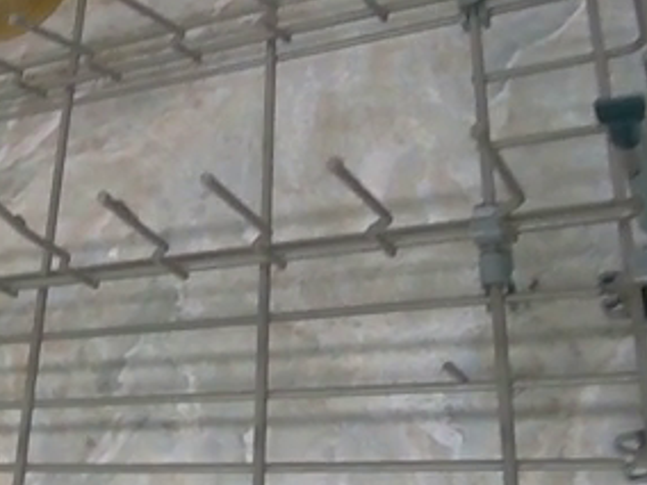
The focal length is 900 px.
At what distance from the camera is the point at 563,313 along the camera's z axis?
0.342m

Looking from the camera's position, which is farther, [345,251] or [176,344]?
[176,344]

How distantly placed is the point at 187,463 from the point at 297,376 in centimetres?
5.9

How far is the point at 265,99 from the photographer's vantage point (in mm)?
417

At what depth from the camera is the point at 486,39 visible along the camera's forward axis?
391mm

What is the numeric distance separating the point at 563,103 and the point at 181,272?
0.560 ft

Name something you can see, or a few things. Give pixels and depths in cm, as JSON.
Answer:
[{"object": "tines", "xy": [26, 226], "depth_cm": 45.1}]

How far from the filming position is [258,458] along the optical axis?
0.350 m

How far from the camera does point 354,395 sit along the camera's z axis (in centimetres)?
35.8

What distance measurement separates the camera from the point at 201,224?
41.2cm

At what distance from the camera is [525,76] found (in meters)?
0.379

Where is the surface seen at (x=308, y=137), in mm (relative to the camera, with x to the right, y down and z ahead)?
(-7, -48, 407)

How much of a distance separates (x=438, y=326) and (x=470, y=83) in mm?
107

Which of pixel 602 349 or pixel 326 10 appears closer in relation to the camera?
pixel 602 349

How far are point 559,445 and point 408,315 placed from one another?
73 mm

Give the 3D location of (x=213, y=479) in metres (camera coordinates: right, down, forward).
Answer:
(-0.046, 0.096, 0.368)

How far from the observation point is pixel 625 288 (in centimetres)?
30.1

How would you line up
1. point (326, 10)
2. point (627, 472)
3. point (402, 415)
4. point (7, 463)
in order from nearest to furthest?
point (627, 472)
point (402, 415)
point (7, 463)
point (326, 10)
